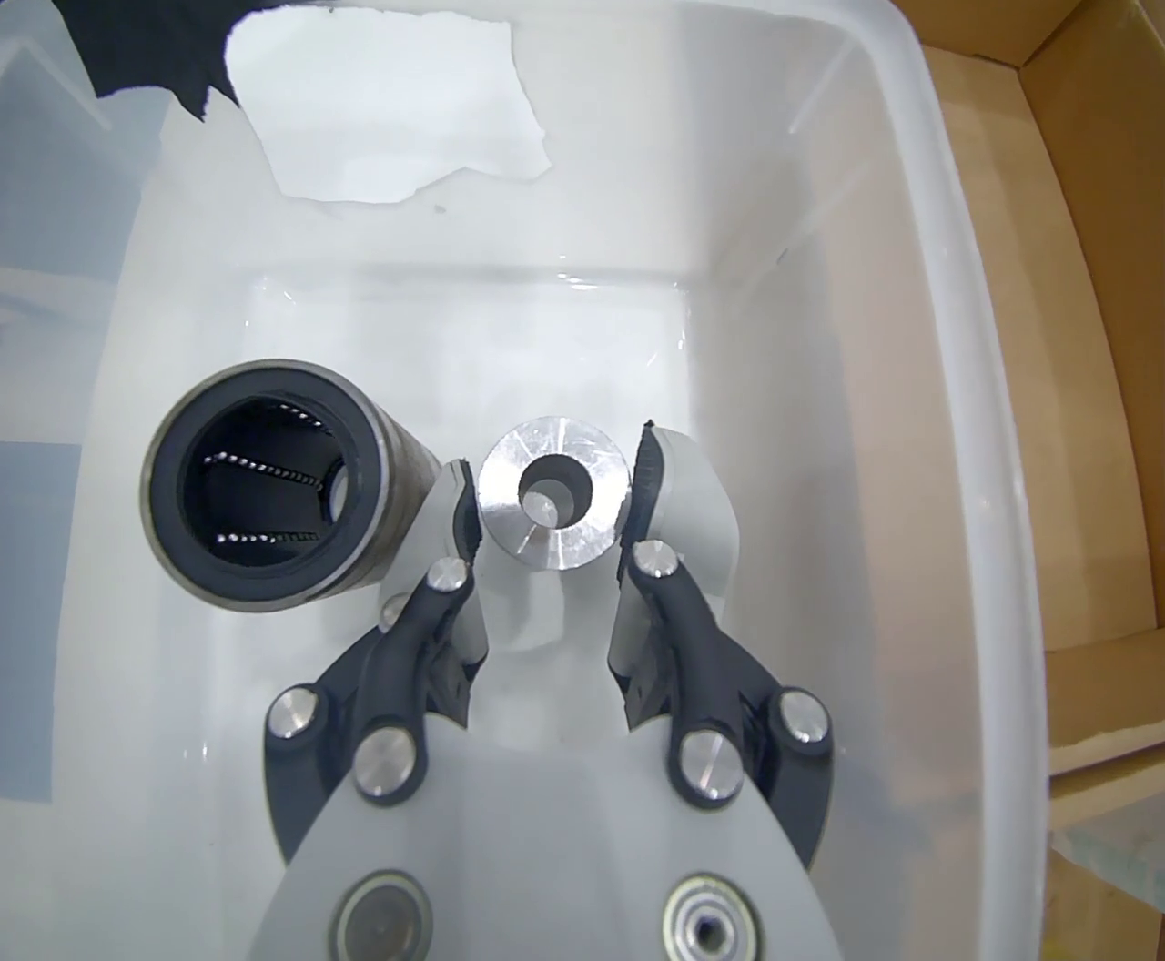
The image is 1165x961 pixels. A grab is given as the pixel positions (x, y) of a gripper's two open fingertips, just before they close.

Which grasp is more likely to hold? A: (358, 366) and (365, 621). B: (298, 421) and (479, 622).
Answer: A

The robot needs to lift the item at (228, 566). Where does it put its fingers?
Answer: [[296, 634], [364, 359]]

